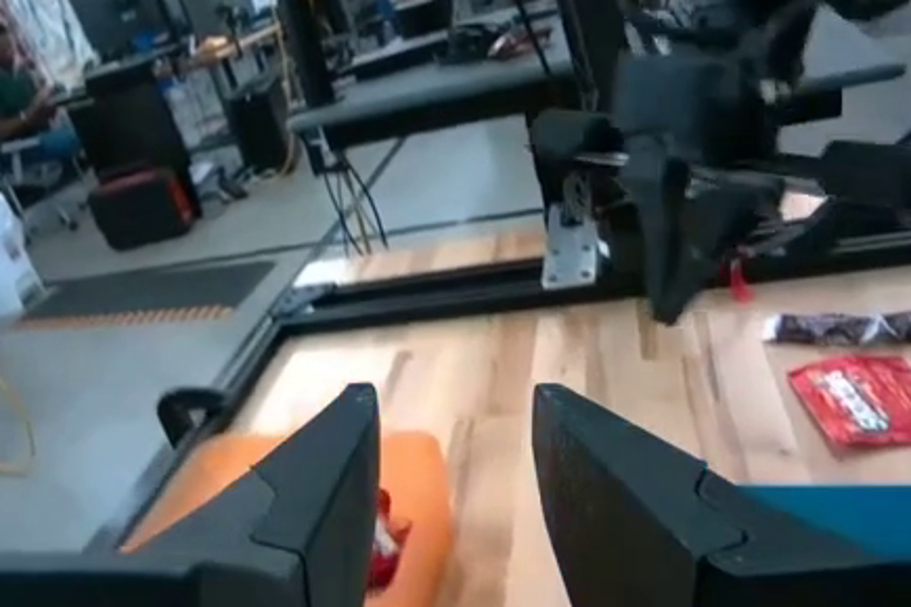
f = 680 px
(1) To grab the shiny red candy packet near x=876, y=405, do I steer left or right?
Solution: Right
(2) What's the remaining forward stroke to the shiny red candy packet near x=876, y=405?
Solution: Approx. 0.281 metres
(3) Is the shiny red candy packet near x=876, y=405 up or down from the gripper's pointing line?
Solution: Down
